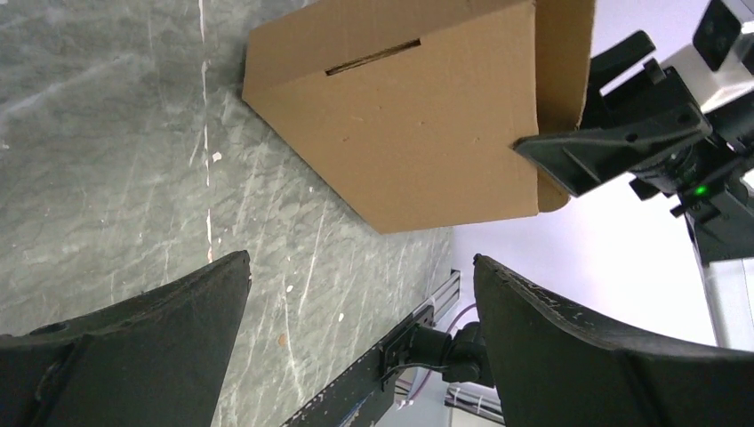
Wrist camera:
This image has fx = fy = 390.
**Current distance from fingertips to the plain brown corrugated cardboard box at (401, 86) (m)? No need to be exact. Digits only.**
0.15

